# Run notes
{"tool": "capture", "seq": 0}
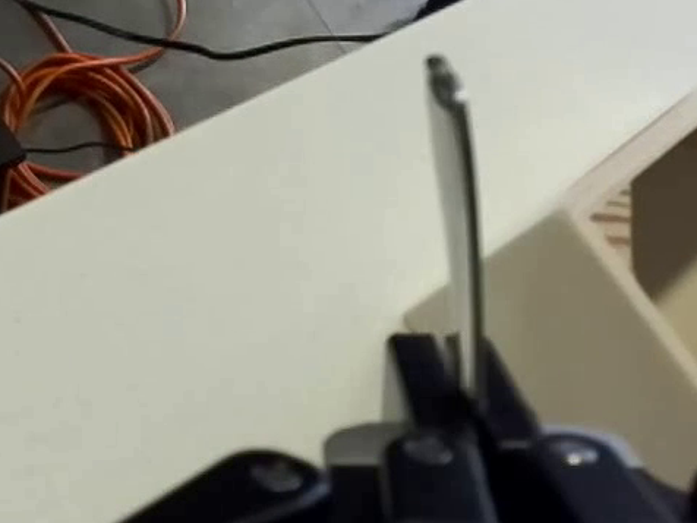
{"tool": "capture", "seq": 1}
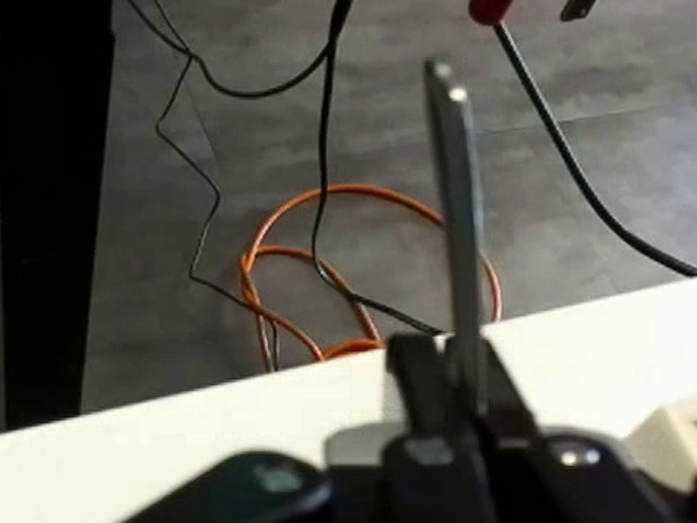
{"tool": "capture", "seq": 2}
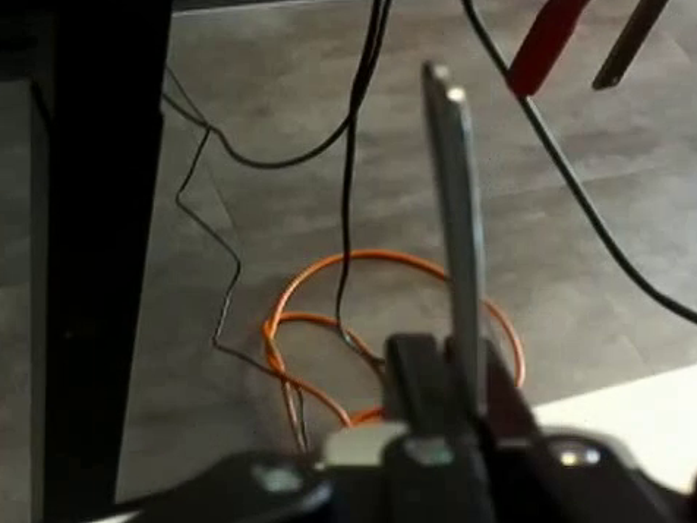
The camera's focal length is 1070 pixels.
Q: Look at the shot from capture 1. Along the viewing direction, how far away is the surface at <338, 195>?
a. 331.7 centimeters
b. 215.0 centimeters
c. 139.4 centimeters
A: c
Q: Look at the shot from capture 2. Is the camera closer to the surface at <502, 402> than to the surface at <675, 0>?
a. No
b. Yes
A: b
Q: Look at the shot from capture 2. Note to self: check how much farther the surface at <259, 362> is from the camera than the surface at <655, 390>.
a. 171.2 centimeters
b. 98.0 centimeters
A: b
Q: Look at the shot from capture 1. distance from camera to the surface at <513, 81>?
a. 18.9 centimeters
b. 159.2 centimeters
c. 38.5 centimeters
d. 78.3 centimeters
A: b
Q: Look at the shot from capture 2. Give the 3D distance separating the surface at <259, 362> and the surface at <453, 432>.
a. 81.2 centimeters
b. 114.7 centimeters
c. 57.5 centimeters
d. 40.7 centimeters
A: b
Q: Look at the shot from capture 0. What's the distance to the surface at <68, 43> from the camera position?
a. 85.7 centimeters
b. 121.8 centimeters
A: b
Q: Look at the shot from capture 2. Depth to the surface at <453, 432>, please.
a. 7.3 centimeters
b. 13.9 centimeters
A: b
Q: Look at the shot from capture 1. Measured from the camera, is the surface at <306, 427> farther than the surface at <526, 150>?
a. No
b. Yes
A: a
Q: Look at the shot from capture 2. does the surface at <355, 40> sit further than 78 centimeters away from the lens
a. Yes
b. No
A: a
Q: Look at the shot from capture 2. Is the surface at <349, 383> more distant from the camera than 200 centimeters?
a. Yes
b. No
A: b
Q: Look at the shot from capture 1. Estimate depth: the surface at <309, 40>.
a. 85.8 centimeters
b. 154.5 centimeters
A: b
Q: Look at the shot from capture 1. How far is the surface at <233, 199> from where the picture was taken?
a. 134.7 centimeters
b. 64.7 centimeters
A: a
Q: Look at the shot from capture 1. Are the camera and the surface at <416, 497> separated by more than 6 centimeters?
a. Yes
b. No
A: a
